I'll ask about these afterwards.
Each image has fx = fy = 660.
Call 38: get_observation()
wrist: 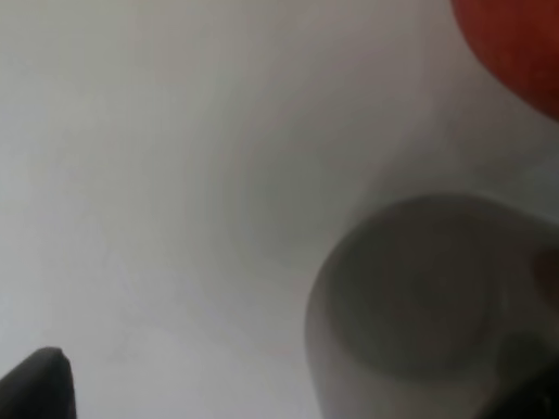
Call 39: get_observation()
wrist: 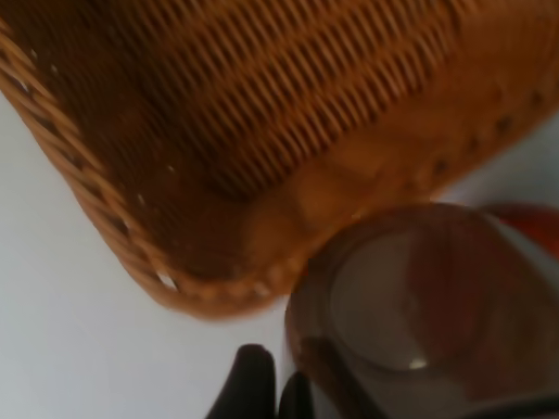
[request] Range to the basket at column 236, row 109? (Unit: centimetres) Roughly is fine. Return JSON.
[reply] {"result_cm": 26}
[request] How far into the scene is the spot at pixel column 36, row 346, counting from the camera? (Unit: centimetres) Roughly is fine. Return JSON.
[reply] {"result_cm": 28}
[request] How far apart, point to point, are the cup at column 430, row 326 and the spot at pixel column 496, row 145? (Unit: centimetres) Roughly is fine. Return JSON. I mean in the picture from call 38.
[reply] {"result_cm": 5}
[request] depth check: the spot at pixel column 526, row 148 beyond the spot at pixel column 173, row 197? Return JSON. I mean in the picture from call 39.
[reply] {"result": true}
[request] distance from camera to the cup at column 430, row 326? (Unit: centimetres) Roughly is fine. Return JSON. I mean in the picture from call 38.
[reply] {"result_cm": 18}
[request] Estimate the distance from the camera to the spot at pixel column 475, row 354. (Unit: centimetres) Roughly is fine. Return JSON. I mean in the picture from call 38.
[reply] {"result_cm": 18}
